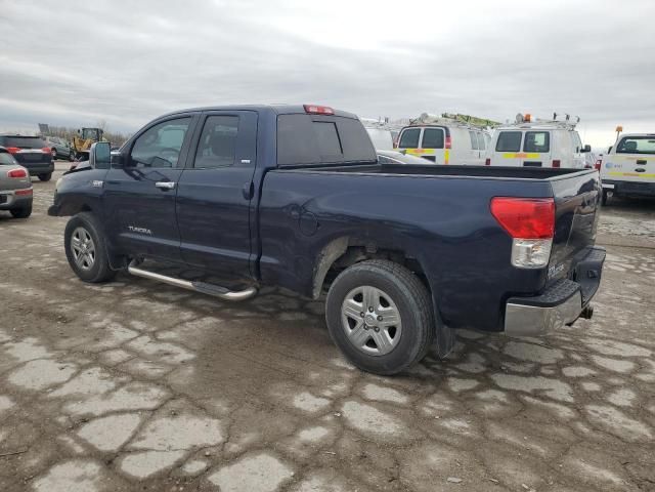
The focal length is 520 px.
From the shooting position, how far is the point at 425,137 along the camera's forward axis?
1429 centimetres

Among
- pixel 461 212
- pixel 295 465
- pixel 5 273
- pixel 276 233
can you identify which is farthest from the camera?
pixel 5 273

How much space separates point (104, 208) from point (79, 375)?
222 centimetres

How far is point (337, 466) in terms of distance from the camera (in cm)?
255

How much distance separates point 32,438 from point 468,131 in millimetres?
15703

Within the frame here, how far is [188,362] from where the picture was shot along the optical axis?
12.1 ft

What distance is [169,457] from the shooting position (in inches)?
102

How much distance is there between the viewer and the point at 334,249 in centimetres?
371

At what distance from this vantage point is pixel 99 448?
2660 millimetres

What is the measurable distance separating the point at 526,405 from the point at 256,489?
5.80 ft

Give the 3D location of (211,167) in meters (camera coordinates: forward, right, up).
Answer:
(4.32, -0.97, 0.65)

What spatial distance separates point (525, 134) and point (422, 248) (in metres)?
11.0

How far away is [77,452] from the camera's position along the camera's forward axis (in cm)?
263

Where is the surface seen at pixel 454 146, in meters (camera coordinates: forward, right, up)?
(14.71, 3.62, 2.84)

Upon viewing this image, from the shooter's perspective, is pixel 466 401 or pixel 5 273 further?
pixel 5 273

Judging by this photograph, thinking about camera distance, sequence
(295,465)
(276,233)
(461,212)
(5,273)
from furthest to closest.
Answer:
1. (5,273)
2. (276,233)
3. (461,212)
4. (295,465)

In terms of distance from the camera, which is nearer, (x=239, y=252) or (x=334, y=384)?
(x=334, y=384)

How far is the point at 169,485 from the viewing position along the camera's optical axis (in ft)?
7.88

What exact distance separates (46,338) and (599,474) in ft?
12.7

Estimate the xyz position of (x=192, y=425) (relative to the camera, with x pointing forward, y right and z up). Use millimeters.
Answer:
(2881, -749, -999)

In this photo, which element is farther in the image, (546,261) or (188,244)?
(188,244)

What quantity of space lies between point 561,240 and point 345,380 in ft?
5.34

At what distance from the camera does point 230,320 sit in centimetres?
456
